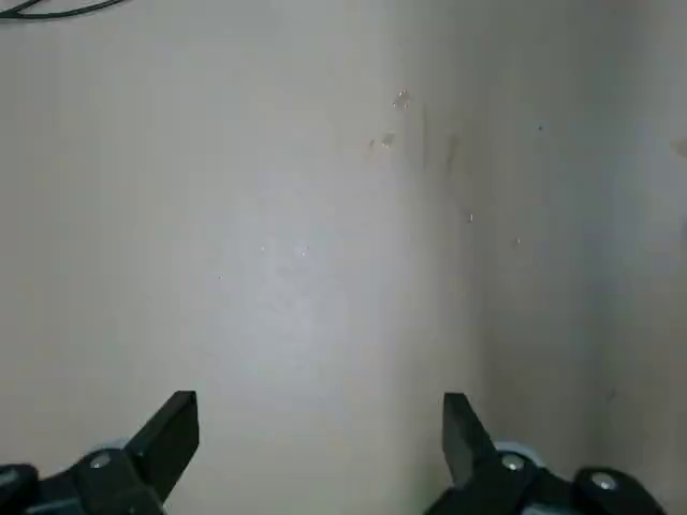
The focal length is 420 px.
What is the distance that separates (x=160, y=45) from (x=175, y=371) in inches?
17.91

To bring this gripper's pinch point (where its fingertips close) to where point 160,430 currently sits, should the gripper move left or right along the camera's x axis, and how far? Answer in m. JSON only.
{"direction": "left", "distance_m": 0.042}

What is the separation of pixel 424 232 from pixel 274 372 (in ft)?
0.988

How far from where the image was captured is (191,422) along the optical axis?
13.8 centimetres

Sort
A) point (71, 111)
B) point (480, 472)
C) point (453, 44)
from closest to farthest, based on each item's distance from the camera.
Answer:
point (480, 472)
point (453, 44)
point (71, 111)

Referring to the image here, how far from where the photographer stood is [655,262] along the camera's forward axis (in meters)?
0.552

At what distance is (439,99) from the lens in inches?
20.54

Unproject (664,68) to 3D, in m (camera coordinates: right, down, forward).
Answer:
(0.386, -0.236, 0.499)

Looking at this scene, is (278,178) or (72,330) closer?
(278,178)

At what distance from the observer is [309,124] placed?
53.7 cm

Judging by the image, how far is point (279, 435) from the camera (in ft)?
2.113

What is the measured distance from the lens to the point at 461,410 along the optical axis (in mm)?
123

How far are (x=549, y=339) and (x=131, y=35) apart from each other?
68.9 centimetres

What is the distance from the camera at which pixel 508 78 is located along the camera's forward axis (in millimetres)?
512

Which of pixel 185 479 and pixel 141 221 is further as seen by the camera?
pixel 185 479

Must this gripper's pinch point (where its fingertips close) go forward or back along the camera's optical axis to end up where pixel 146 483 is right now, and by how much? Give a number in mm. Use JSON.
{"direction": "back", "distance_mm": 47}

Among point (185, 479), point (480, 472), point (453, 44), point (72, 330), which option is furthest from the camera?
point (185, 479)

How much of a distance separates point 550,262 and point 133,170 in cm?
57.8

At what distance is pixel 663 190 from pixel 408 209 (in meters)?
0.328

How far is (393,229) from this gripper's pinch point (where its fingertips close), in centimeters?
42.4

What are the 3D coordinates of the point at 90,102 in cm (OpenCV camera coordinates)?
(-33.7, -21.3, 54.6)

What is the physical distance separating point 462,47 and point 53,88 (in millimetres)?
531

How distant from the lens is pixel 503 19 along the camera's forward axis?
498 millimetres

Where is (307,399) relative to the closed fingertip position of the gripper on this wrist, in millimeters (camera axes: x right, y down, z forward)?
(-49, 155, 471)

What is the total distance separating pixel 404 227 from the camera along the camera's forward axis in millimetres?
561

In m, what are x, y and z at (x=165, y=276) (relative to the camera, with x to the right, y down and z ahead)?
(-0.257, 0.018, 0.595)

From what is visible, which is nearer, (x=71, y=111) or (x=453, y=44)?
(x=453, y=44)
